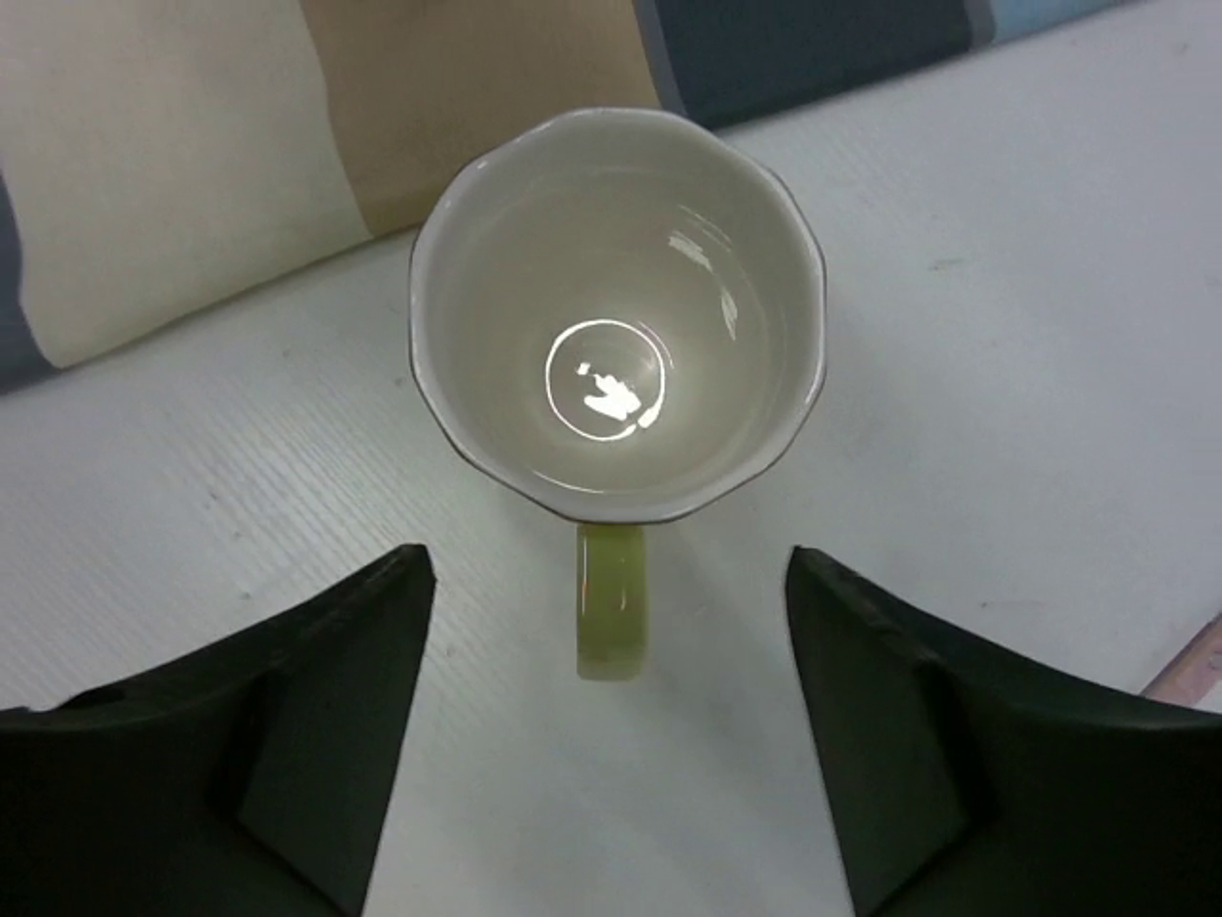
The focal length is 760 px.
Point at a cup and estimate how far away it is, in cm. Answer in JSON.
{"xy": [592, 402], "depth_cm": 25.4}
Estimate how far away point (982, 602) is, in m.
0.26
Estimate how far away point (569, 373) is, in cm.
25.5
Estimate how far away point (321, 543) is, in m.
0.25
